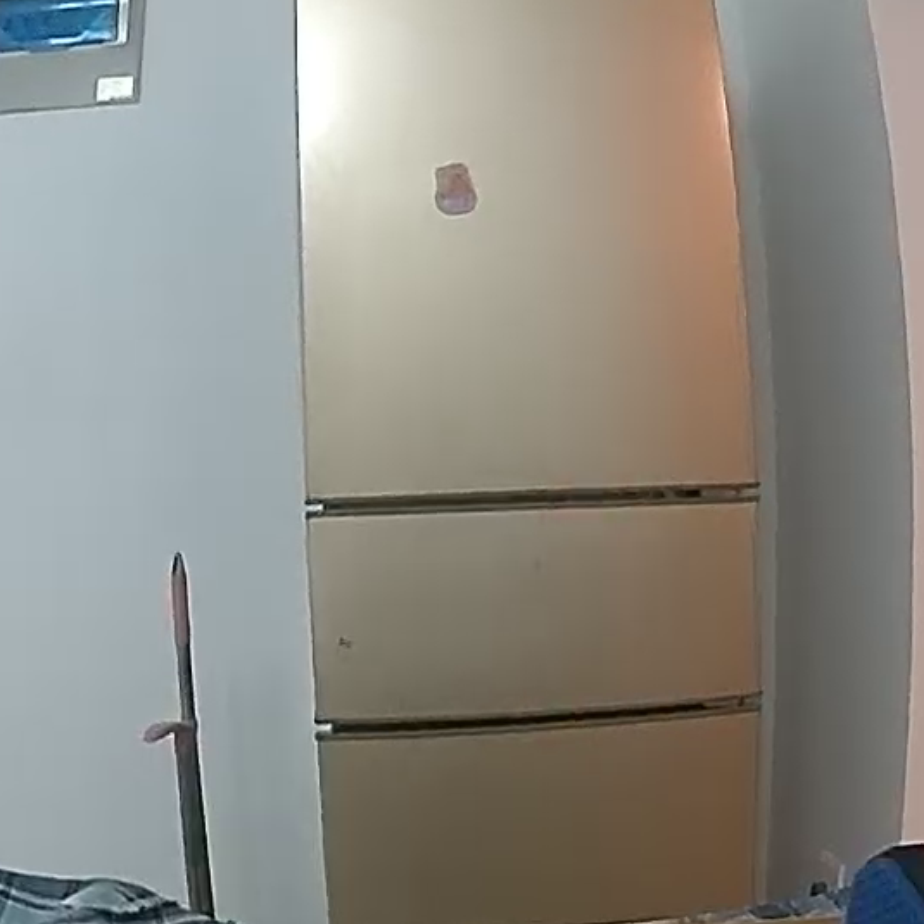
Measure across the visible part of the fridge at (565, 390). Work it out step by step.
Actual size ~ 51.7 cm
Edge pixels: (304, 399), (750, 385)
Size in the image = sqrt((750 - 304)**2 + (399 - 385)**2) = 446 px
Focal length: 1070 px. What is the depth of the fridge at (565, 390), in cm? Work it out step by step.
Distance from the camera = focal length * actual size / size in the image = 1070 * 51.7 / 446 = 124.0 cm
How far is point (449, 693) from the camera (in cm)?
118.2
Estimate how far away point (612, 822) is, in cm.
119.3
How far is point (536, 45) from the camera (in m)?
1.17
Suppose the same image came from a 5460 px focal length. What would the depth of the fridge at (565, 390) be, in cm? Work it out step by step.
Distance from the camera = focal length * actual size / size in the image = 5460 * 51.7 / 446 = 632.9 cm
